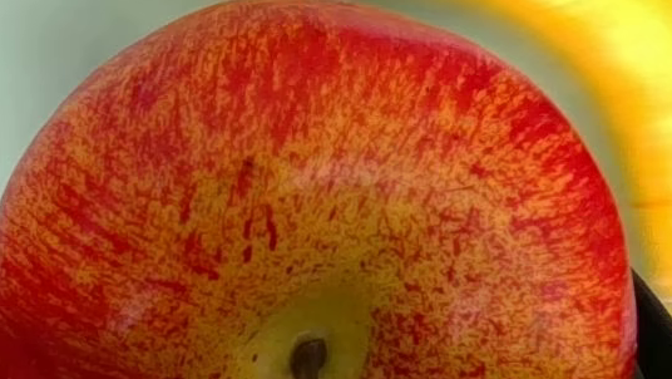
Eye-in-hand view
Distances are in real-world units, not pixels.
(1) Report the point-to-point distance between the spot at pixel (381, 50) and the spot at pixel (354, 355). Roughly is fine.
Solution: 3 cm
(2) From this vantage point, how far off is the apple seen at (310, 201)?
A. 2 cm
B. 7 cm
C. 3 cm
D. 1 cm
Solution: B. 7 cm
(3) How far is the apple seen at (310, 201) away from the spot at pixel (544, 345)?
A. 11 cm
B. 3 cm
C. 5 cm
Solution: B. 3 cm
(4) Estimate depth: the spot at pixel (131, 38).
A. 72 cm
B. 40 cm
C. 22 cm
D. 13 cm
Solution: C. 22 cm
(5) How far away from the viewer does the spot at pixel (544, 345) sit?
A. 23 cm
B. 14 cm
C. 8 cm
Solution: C. 8 cm
